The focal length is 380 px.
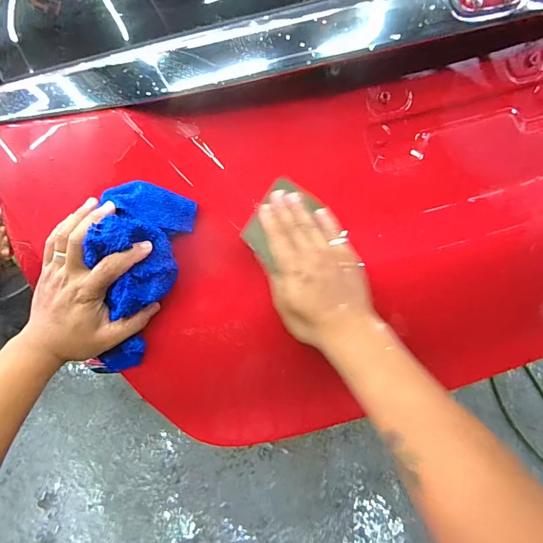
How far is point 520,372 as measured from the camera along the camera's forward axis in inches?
61.54

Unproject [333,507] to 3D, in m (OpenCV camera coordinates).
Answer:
(0.185, 0.763, 1.333)

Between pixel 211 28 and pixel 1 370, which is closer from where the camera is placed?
pixel 1 370

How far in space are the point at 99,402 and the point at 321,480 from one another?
865 mm

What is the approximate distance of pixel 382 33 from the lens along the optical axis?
41.9 cm

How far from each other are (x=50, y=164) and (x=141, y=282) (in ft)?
1.873

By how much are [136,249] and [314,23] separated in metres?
0.303

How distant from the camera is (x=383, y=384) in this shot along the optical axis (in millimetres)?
373

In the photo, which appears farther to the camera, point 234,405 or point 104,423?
point 104,423

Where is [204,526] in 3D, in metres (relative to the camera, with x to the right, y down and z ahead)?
(-0.232, 0.834, 1.295)

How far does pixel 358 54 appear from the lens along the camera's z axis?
1.376ft

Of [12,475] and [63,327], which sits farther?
[12,475]

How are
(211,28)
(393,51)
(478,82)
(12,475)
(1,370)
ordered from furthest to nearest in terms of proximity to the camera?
(12,475)
(478,82)
(393,51)
(211,28)
(1,370)

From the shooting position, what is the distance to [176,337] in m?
0.443

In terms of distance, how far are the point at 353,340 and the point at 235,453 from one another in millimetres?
1185

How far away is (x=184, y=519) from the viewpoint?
51.15 inches

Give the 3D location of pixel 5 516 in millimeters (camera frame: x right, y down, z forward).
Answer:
(-887, 808, 1212)

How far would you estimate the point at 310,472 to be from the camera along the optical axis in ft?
4.490

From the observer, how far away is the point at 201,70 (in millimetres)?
390

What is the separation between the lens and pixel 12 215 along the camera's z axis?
2.498 feet

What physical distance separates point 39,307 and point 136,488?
1.205 meters

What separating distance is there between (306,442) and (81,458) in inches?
32.02

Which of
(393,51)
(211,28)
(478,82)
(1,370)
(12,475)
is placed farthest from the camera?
(12,475)
